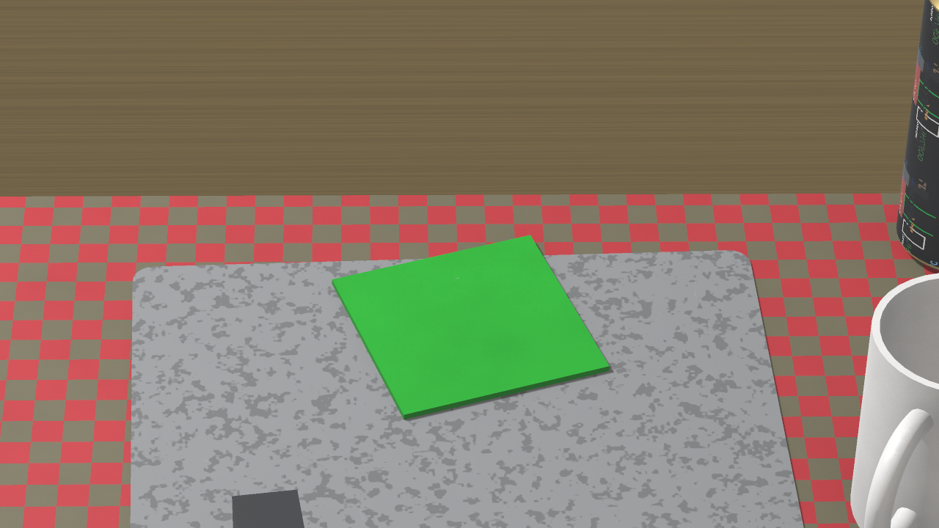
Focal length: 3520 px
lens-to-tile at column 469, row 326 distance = 1.44 m.
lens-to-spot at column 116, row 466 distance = 1.38 m.
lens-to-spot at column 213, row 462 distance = 1.38 m.
